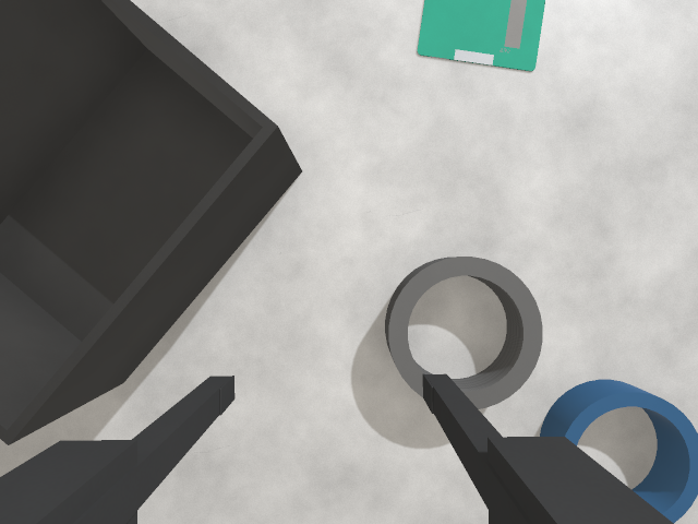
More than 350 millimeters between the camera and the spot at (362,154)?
no
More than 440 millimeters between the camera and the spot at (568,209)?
no
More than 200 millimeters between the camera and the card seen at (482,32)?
yes
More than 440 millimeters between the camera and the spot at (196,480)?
no
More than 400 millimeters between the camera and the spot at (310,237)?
no
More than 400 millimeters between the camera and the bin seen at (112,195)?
no
